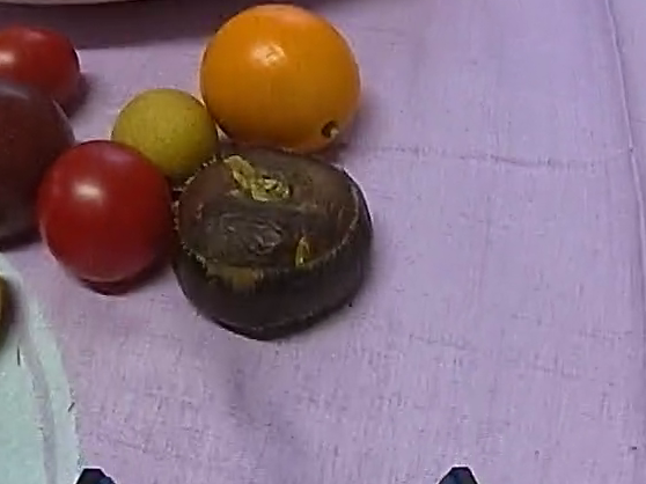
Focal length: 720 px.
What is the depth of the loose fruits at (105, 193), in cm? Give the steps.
True span ≈ 3.3 cm
Edge pixels: (105, 140), (105, 292)
Span in pixels = 292 − 140 = 152 px
Distance from the camera = focal length × true span ÷ span in pixels = 720 × 3.3 ÷ 152 = 15.6 cm
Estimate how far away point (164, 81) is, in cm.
19.9
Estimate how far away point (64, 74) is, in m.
0.184
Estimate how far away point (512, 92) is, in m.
0.184
